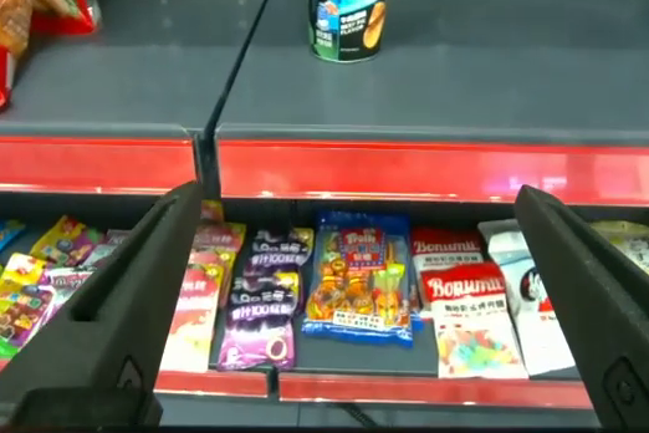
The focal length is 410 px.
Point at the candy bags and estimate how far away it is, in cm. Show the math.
Pixel: (357, 278)
Edges: (313, 274), (408, 280)
Size in pixels = √((408 − 313)² + (280 − 274)²) = 95 px
Actual size ≈ 14.7 cm
Distance from the camera = focal length × actual size ÷ size in pixels = 410 × 14.7 ÷ 95 = 63.4 cm
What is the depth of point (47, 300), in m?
0.65
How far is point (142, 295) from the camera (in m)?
0.09
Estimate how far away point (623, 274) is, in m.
0.09
